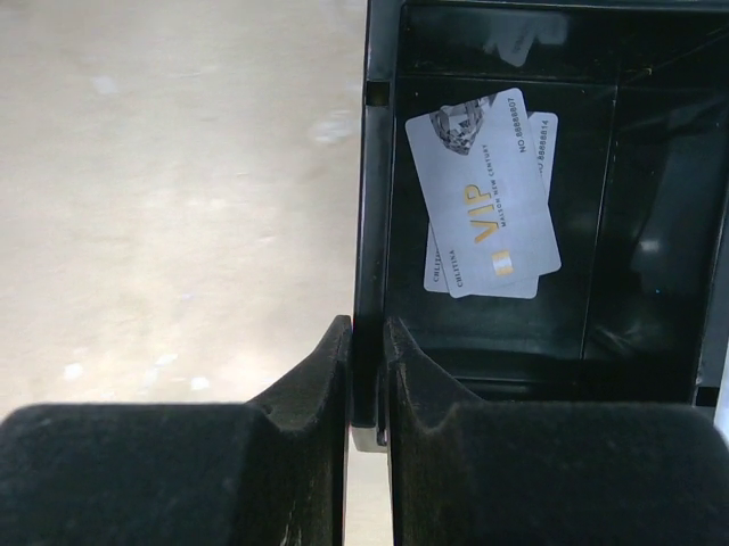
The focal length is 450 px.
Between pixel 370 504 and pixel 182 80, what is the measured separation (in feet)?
0.794

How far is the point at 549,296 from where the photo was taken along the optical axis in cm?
20.9

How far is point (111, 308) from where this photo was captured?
0.236m

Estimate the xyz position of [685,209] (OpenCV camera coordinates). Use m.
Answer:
(0.111, -0.025, 0.157)

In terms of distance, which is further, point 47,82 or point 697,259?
point 47,82

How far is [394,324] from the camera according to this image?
136 mm

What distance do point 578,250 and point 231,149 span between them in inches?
6.72

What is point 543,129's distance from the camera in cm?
19.7

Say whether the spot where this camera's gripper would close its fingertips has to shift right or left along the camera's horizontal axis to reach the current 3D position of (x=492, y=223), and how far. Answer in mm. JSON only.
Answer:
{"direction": "right", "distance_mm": 57}

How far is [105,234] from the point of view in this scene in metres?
0.228

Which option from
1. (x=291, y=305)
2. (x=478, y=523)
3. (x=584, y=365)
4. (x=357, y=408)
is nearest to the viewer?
(x=478, y=523)

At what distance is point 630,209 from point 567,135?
42 mm

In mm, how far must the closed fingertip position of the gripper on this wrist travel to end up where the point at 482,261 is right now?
84

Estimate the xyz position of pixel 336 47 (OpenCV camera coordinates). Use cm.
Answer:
(-1.6, -10.8, 20.6)

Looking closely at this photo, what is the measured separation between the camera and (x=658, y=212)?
16.9cm

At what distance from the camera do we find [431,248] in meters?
0.211

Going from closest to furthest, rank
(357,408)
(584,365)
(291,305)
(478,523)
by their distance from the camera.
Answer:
(478,523) < (357,408) < (584,365) < (291,305)

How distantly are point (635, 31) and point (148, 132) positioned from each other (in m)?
0.208

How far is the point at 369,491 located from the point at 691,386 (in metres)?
0.168

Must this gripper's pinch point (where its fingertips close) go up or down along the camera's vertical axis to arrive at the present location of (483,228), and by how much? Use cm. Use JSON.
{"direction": "up", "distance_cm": 3.9}

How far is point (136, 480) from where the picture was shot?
0.031 m

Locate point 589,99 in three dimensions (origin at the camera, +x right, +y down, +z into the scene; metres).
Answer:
(0.094, -0.078, 0.192)

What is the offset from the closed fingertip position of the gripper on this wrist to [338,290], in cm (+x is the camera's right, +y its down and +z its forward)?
(-1.6, -1.0, 7.7)

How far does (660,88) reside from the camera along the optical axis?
0.559 ft

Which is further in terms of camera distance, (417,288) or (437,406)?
(417,288)

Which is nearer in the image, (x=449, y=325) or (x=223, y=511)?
(x=223, y=511)

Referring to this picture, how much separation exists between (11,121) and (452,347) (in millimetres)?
246
